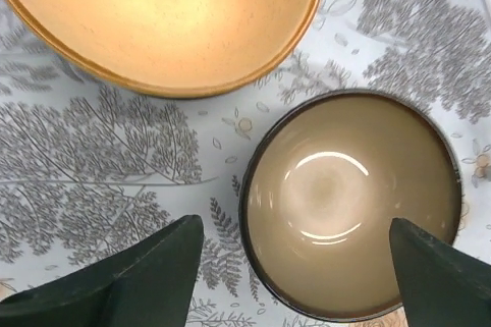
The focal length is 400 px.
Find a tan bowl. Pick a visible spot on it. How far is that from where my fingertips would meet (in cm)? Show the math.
Where the fingertips would meet: at (294, 227), depth ~ 14.9 cm
Tan bowl: at (167, 12), depth ~ 16.6 cm
Forward = object depth - fingertip depth = 16.6 - 14.9 = 1.7 cm
Right of the fingertips ~ -5.3 cm
Down from the fingertips ~ -8.7 cm
Total distance = sqrt(forward**2 + right**2 + down**2) = sqrt(1.7**2 + (-5.3)**2 + (-8.7)**2) = 10.3 cm
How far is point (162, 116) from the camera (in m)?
0.218
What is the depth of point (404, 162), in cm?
21.5
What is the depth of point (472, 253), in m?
0.278
